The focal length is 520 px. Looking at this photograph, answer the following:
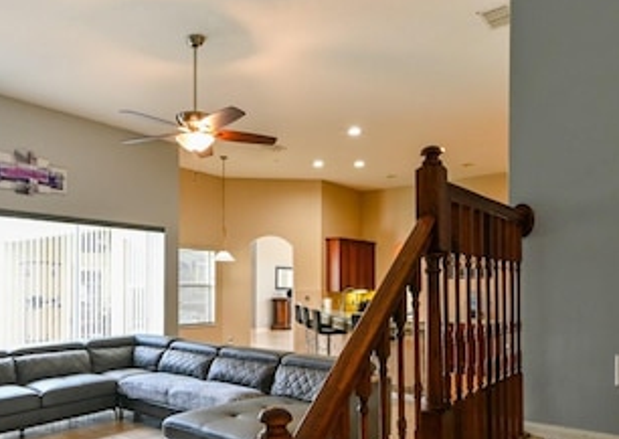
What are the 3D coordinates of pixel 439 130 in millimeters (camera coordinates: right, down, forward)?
(1631, -1102, 6941)

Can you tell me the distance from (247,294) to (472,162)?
4.43 metres

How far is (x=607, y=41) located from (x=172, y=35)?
10.1 feet

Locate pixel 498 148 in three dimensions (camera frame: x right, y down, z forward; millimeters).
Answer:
(2656, -970, 7792)

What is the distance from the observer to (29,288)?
5836 mm

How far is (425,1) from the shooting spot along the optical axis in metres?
3.78

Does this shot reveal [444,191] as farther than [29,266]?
No

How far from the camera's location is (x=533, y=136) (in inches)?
87.0

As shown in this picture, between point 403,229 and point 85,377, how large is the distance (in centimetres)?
696

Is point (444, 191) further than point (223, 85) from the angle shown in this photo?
No

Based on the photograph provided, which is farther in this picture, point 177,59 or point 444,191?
point 177,59

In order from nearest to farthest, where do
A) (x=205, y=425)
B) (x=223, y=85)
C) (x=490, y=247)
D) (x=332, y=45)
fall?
(x=490, y=247) < (x=205, y=425) < (x=332, y=45) < (x=223, y=85)

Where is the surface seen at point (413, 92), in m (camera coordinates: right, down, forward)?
(1.04, -1.28, 5.60)

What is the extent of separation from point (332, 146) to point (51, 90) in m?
3.80

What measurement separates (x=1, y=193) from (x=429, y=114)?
476cm

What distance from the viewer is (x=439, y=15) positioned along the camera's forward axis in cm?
399

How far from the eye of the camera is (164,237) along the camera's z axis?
6857 millimetres

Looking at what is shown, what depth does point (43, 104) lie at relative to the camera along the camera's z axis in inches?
221

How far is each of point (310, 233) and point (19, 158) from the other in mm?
5453

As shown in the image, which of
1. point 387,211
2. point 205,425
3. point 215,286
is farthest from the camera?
point 387,211

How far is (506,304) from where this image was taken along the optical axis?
1.98 meters

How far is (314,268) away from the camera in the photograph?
969cm

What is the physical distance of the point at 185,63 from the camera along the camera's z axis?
474 centimetres
